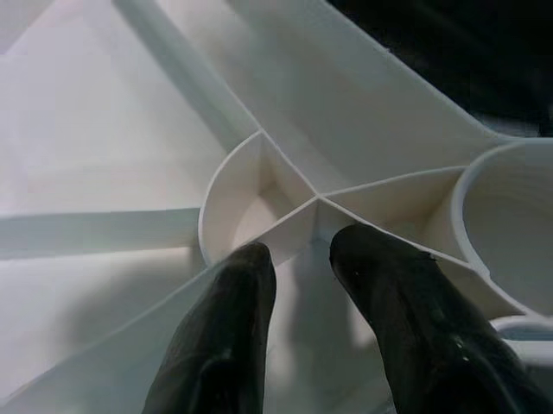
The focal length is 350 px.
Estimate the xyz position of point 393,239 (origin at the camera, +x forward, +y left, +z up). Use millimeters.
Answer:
(87, -28, -8)

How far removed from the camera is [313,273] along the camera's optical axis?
116mm

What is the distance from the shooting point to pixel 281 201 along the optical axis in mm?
133

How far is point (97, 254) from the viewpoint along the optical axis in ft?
0.436

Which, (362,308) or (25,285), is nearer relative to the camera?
(362,308)

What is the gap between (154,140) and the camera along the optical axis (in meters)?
0.152

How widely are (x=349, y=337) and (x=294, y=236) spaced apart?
1.39 inches

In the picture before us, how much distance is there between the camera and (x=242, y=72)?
6.76 inches

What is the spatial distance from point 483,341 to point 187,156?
0.126 metres

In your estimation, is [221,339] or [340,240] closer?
[221,339]

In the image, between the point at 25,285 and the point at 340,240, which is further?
the point at 25,285

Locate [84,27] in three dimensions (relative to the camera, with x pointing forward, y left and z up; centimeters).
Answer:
(18.1, 10.1, 9.3)

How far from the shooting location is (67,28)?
181 mm

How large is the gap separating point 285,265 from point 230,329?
0.186 feet

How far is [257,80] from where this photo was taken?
0.169 m

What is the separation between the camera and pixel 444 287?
6.6 cm

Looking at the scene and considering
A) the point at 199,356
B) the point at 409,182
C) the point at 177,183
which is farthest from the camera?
the point at 177,183

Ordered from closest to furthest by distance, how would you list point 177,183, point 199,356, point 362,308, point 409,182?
point 199,356, point 362,308, point 409,182, point 177,183

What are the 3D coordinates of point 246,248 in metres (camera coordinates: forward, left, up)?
(0.094, 0.009, -0.011)

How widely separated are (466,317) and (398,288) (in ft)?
0.042

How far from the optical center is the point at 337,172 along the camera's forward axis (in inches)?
5.33

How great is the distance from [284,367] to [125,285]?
0.205 feet
